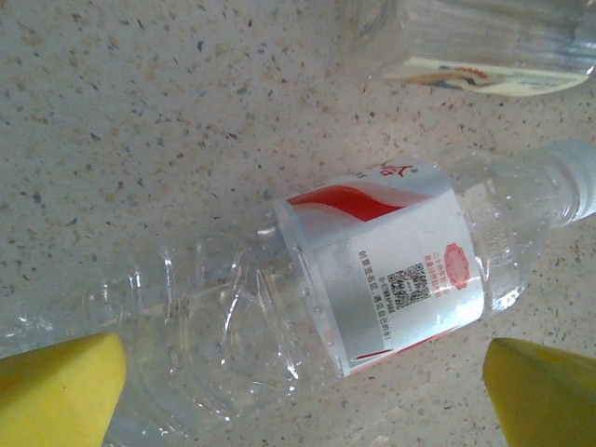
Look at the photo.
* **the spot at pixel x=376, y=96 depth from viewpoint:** 16.5 cm.
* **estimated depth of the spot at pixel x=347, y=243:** 10.1 cm.
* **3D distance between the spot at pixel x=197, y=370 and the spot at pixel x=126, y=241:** 6.3 cm.
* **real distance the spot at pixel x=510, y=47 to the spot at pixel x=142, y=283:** 16.7 cm.
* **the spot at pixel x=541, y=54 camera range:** 12.8 cm.
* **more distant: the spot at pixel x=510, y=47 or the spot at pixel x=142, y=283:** The spot at pixel x=142, y=283.
